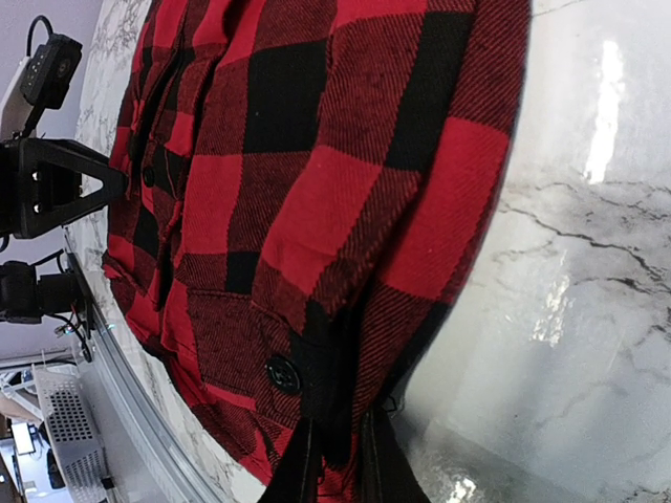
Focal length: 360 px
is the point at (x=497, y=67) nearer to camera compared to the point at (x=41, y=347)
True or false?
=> True
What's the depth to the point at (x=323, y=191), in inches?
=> Around 3.3 in
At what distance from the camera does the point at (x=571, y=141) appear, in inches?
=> Around 2.5 in
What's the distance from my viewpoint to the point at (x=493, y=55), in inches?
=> Around 2.6 in
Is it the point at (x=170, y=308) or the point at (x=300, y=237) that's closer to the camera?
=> The point at (x=300, y=237)
